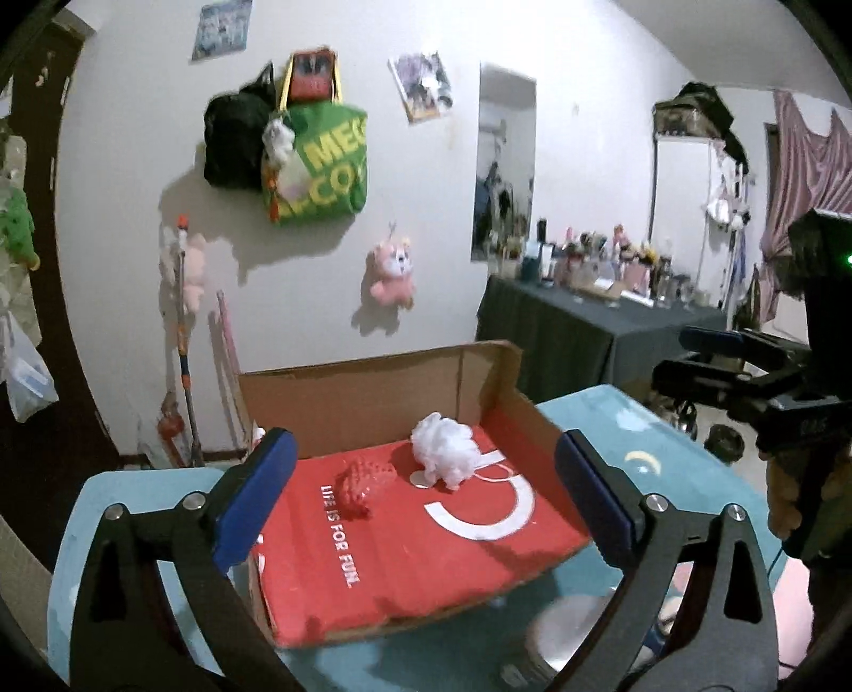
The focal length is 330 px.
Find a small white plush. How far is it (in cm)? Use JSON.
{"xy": [445, 447], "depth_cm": 35.6}
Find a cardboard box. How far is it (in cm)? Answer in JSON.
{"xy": [356, 404], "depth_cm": 39.9}
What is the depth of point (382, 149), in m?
1.006
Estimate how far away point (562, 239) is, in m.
1.433
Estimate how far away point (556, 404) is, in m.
0.553
